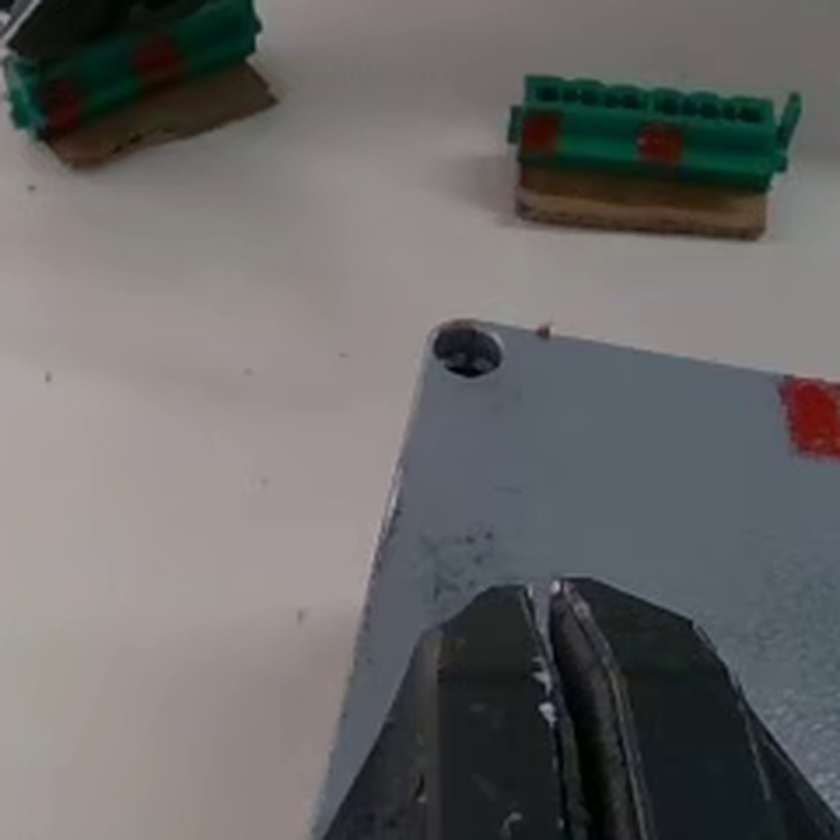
The real-world width of the green terminal block @ [575, 120] is close to 1.4 centimetres.
Measured end to end, the green terminal block @ [575, 120] is approximately 4.6 centimetres.
